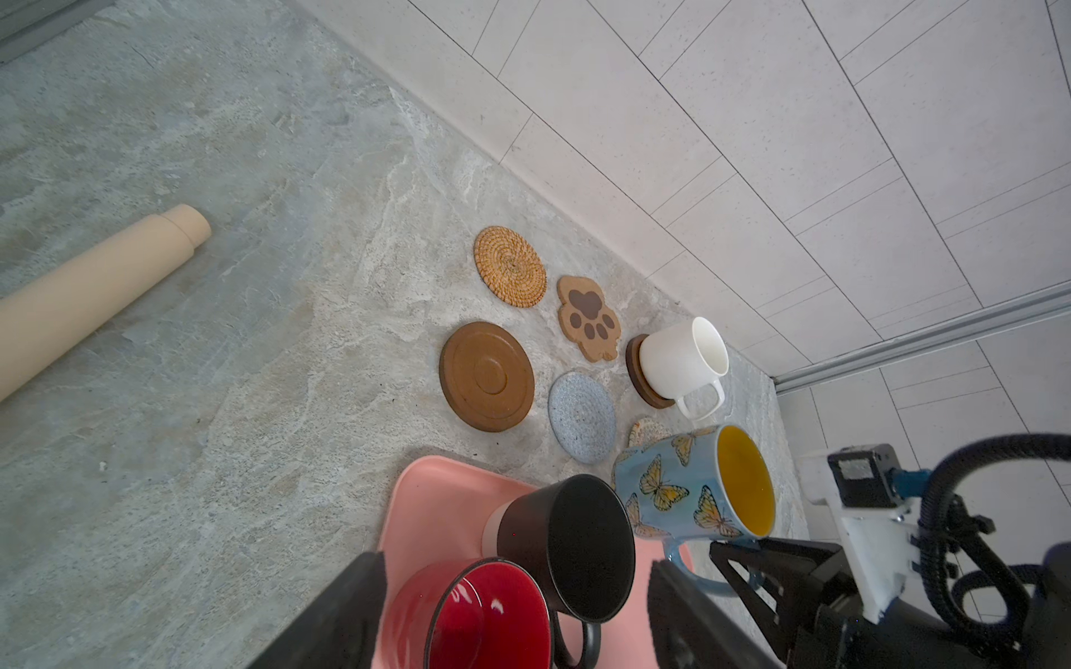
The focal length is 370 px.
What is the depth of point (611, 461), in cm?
45.9
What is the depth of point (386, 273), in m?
0.370
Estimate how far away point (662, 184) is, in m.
0.566
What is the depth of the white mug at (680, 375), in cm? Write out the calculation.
True size: about 11.4 cm
Edge pixels: (651, 387), (728, 356)
Size in pixels = sqrt((728 - 651)^2 + (387 - 356)^2) = 83 px
Distance from the camera = focal length * true size / size in pixels = 370 * 11.4 / 83 = 50.8 cm
